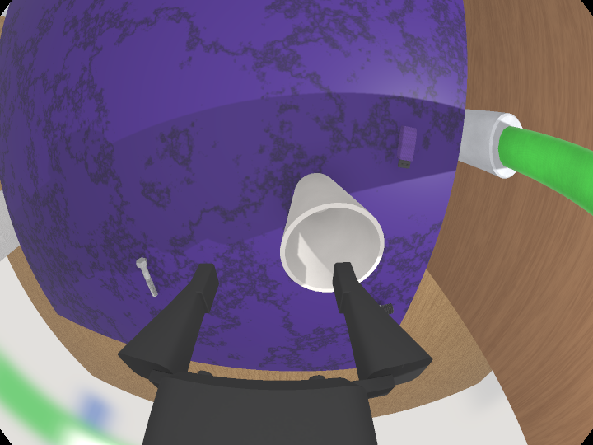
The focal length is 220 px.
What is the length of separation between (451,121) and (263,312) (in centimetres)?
36.0

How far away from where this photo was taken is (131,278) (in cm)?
28.9

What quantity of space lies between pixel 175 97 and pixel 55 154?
25.0 centimetres

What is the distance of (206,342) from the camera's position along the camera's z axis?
1.171 ft

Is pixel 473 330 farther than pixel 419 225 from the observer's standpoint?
Yes

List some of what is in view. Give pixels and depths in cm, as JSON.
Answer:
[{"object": "bolt", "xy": [143, 265], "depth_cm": 26.2}, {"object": "cup", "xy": [328, 234], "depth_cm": 20.5}, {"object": "plug", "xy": [406, 146], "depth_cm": 20.4}]

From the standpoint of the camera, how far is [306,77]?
185 mm

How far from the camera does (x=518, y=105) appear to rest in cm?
29.6

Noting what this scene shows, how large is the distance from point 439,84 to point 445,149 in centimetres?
7.7

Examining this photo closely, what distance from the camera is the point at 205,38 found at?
160mm

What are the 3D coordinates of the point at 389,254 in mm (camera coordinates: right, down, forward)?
(122, 41, 274)

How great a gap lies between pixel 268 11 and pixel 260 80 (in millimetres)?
78

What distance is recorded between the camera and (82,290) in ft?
1.025

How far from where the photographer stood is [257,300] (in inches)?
11.98

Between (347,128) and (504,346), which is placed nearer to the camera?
(347,128)

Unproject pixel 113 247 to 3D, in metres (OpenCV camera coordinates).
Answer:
(-0.282, 0.039, 0.264)

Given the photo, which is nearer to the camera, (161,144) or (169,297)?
(161,144)

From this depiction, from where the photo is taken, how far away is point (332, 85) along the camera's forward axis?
7.40 inches
